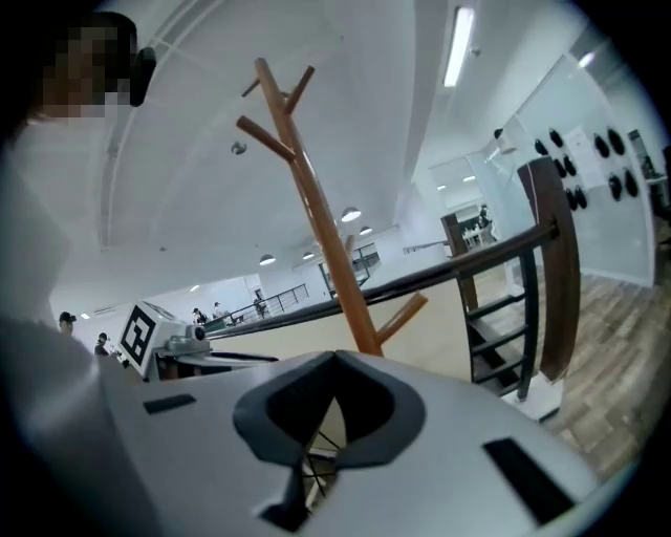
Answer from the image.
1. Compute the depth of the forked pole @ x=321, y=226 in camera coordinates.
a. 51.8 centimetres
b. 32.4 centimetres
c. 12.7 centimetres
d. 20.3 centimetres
d
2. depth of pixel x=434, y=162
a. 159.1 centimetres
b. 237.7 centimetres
b
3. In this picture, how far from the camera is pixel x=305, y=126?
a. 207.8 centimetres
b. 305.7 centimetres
a
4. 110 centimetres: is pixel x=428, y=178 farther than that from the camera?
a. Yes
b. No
a
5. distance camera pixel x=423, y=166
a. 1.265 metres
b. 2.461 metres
b
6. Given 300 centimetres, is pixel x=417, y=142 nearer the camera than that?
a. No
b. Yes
b
